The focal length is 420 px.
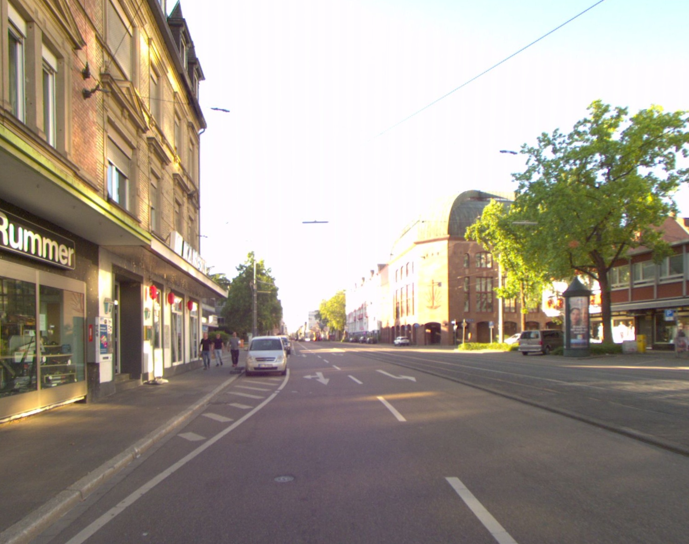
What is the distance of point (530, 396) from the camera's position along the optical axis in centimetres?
1015

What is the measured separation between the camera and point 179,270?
12676 mm

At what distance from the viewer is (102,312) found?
9835mm

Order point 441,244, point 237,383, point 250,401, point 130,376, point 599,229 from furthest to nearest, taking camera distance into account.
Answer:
point 441,244 → point 599,229 → point 237,383 → point 130,376 → point 250,401

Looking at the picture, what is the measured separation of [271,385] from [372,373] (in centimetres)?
491

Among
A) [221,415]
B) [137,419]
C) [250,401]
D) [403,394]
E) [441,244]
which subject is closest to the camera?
[137,419]

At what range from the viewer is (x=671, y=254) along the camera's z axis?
30837 mm

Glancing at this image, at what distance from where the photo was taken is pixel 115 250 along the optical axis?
9661mm

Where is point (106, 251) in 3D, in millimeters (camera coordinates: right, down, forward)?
(-5714, -464, 9820)

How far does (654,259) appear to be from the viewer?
30845mm

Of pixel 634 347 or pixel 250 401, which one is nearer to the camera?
pixel 250 401

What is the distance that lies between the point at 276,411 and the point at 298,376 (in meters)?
7.97

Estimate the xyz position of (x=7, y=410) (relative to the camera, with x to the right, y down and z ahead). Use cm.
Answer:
(-538, 217, 602)

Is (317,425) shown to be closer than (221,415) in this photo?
Yes

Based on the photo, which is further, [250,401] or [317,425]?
[250,401]

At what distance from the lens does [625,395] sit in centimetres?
1031

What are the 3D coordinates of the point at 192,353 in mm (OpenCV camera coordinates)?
(-7305, 3883, 19105)

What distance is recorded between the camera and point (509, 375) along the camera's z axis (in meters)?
15.3

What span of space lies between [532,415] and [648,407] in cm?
265

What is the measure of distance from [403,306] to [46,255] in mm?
71485

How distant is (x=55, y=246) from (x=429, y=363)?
1791 cm

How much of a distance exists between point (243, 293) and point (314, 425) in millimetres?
56536

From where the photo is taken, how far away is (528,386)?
1200 centimetres
